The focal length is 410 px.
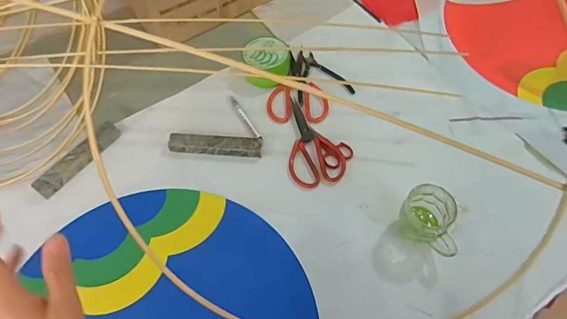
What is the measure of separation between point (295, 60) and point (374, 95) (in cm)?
19.5

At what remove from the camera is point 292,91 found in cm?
87.2

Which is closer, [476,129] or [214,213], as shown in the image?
[214,213]

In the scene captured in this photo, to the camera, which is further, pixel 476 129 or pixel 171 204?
pixel 476 129

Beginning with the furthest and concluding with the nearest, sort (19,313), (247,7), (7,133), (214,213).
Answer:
(247,7), (7,133), (214,213), (19,313)

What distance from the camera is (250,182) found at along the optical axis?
0.77 meters

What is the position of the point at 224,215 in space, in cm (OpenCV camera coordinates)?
(-10.6, 10.1, 72.9)

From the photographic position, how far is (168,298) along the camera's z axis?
2.170 feet

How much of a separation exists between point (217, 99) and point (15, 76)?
0.44 metres

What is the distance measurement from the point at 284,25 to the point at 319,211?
504mm

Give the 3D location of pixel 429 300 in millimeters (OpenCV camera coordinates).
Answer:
(233, 225, 651)

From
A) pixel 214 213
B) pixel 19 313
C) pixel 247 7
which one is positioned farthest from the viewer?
pixel 247 7

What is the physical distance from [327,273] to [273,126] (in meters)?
0.31

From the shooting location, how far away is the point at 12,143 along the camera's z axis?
79.3 cm

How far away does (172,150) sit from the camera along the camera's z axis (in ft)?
2.57

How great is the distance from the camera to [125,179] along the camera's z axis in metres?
0.74

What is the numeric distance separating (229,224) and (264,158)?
14.4cm

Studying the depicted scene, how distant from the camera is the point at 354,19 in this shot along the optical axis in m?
1.01

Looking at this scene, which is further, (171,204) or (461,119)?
(461,119)

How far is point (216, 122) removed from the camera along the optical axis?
83.3 centimetres

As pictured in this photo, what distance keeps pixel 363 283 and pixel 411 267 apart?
0.274ft

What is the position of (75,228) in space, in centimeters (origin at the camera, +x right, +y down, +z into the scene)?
(-34.2, 11.3, 66.5)

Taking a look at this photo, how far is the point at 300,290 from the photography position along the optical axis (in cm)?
66.5
